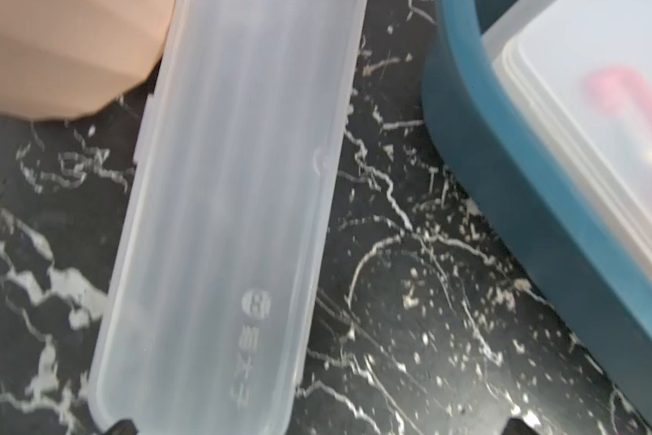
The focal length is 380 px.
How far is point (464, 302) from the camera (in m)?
0.154
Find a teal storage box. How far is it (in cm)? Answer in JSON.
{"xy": [485, 129], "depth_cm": 8.9}
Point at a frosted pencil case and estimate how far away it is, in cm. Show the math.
Location: (237, 175)
Endpoints: (134, 156), (332, 194)
Apparent size = sqrt((332 - 134)^2 + (194 - 156)^2) = 202 px
True size: about 8.4 cm
Depth = focal length * true size / apparent size = 380 * 8.4 / 202 = 15.8 cm
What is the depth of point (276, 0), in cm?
16.3
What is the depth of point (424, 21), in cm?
16.5
